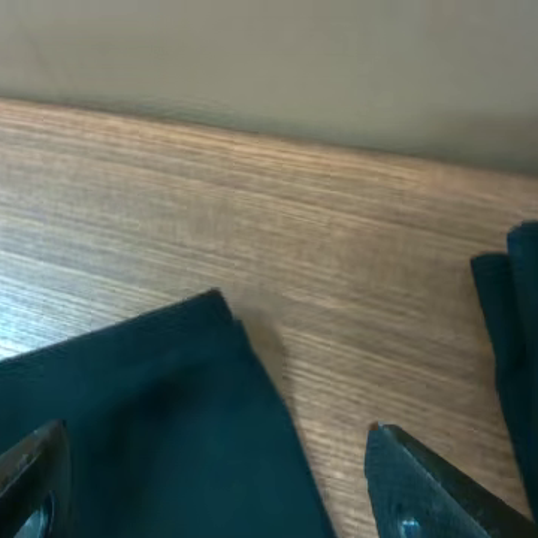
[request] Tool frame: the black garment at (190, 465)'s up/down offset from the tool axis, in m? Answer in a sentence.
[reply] I'd say 0.081 m down.
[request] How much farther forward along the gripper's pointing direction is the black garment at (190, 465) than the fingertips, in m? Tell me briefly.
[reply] 0.071 m from the fingertips.
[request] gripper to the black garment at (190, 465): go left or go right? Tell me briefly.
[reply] Looks like left.
